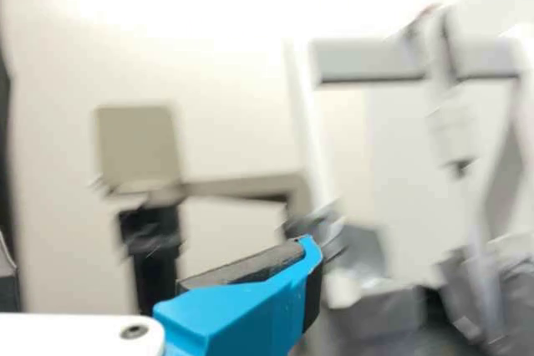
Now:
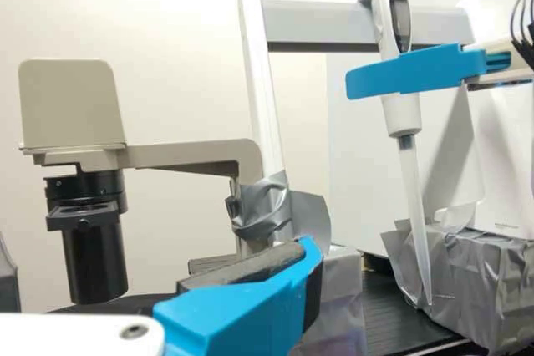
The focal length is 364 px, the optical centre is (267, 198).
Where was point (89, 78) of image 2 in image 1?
[155, 122]
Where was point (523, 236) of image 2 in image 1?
out of view
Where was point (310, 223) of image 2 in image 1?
[364, 258]
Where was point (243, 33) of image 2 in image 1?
[292, 73]
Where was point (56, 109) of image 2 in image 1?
[127, 150]
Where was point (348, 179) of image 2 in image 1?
[393, 207]
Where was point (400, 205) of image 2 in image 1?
[450, 234]
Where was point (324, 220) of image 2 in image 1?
[379, 253]
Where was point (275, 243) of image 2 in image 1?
[328, 275]
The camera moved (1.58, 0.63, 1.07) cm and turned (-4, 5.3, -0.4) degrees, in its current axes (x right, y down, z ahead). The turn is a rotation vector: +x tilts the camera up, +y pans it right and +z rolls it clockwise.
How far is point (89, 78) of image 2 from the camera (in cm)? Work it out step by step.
Match in image 1: (155, 122)
Lens distortion: small
Without the rotation = (155, 122) rotated by (4, -5.3, 0.4) degrees = (115, 91)
Parallax in x = 115 - 89 = 26 px
Pixels from centre = 115 - 267 = -152 px
Depth = (focal length × move right - pixels from centre × move ahead) / parallax = (364 × 1.58 - (-152) × 1.07) / 26 = (575.12 - (-162.64)) / 26 = 737.76 / 26 = 28.4 cm
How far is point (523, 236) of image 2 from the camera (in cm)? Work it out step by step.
Match in image 1: out of view, so can't triangulate
Depth ≈ 39.0 cm
